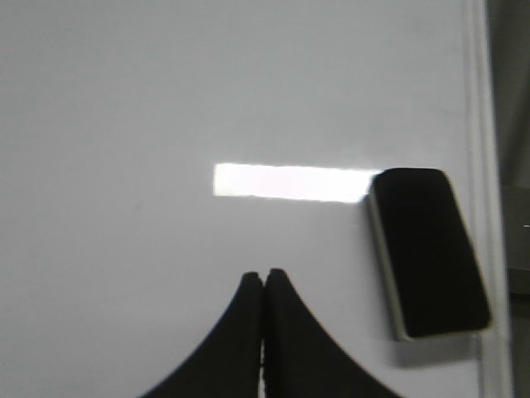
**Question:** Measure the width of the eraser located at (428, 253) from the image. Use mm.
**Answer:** about 60mm

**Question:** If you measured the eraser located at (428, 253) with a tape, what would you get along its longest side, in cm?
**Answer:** about 11.0cm

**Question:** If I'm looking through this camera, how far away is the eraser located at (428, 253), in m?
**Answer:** about 0.261m

